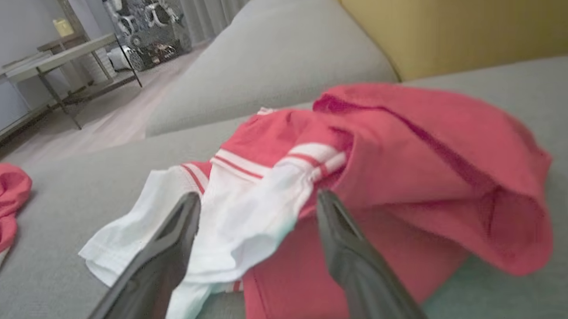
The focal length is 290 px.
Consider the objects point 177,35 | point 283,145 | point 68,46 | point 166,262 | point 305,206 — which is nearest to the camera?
point 166,262

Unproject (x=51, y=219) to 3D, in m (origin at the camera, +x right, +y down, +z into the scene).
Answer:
(-0.266, 0.068, 0.296)

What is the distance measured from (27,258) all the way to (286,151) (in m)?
0.27

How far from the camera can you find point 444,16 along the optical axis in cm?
45.2

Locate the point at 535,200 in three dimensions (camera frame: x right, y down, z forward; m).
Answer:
(0.115, 0.019, 0.139)

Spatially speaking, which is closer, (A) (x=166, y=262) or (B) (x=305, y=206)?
(A) (x=166, y=262)

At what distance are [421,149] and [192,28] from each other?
152.69 inches

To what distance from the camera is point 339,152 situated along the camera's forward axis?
15.2 cm

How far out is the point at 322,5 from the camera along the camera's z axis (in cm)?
112.4

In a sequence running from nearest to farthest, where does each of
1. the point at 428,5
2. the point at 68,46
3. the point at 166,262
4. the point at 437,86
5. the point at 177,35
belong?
the point at 166,262, the point at 437,86, the point at 428,5, the point at 68,46, the point at 177,35

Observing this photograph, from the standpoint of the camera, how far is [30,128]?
2331 millimetres

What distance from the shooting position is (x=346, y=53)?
2.006ft

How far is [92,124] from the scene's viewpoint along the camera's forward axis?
1.89m

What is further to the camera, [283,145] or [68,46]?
[68,46]

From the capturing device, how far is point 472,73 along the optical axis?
1.232 ft

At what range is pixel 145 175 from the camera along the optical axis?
1.059 ft

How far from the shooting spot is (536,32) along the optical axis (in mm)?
440

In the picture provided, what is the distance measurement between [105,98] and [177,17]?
126.8 centimetres

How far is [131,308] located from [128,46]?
3586 millimetres

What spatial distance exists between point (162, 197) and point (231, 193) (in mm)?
65

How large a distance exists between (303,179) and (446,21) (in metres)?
0.44

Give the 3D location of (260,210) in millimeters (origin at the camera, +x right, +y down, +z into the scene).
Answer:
(-13, 29, 160)

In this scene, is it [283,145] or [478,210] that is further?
[283,145]
